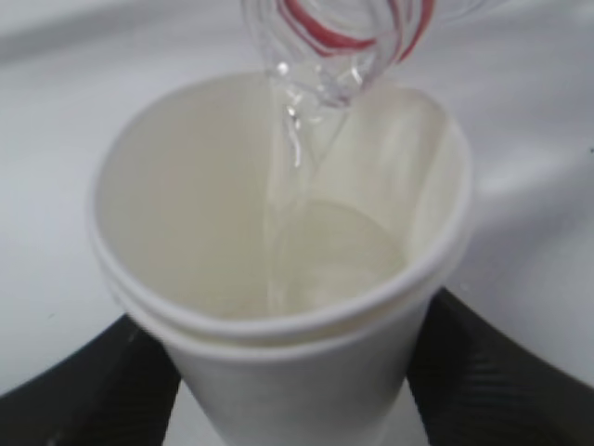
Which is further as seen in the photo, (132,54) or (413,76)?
(132,54)

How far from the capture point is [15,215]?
256 mm

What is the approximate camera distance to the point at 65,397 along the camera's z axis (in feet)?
0.22

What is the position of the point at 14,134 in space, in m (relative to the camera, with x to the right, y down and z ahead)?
(-0.192, -0.048, 0.309)

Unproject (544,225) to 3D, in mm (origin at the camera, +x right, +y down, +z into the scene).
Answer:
(102, 8, 190)

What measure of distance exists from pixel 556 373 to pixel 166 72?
1.018ft

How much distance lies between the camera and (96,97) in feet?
1.05

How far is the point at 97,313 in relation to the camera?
0.664ft

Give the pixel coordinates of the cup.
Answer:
(279,280)

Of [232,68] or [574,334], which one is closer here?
[574,334]

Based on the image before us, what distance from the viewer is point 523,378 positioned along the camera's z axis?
73 millimetres

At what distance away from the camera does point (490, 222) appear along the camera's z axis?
196mm

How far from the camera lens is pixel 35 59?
1.233ft

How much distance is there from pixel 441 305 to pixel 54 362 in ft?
0.55

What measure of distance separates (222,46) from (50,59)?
14.8cm

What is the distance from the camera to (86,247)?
23.0 centimetres

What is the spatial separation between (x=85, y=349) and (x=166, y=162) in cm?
4.1

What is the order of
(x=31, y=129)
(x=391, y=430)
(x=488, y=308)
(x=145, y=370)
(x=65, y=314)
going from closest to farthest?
(x=145, y=370), (x=391, y=430), (x=488, y=308), (x=65, y=314), (x=31, y=129)
